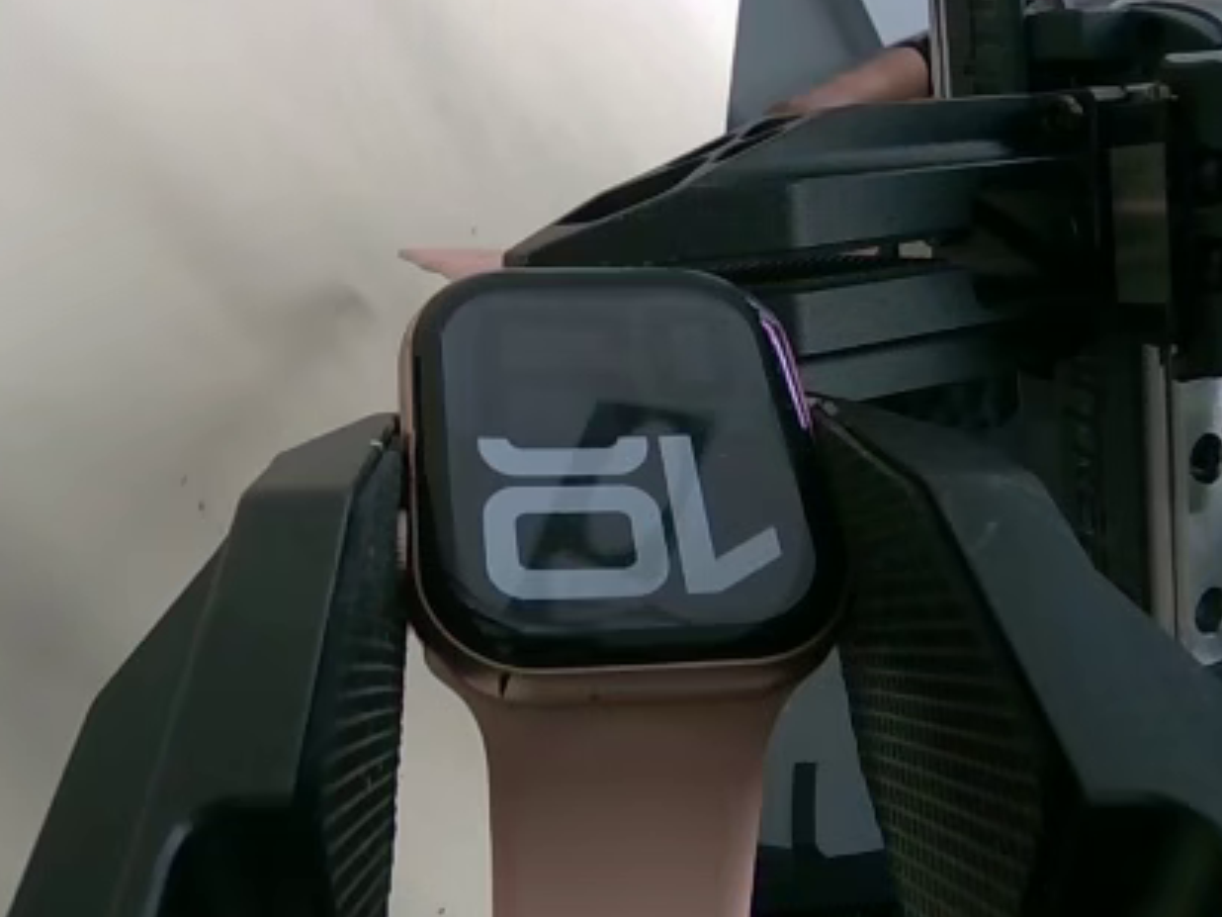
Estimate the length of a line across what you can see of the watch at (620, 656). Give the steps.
True span ≈ 2.8 cm
Opposite edges: (432, 664), (826, 649)
Span in pixels = sqrt((826 - 432)^2 + (664 - 649)^2) = 394 px
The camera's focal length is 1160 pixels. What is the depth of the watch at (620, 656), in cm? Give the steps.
Depth = focal length * true span / span in pixels = 1160 * 2.8 / 394 = 8.2 cm
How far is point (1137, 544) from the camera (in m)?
0.14
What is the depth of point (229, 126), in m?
0.20
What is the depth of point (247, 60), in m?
0.20
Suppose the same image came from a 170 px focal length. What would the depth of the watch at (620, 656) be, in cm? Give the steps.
Depth = focal length * true span / span in pixels = 170 * 2.8 / 394 = 1.2 cm
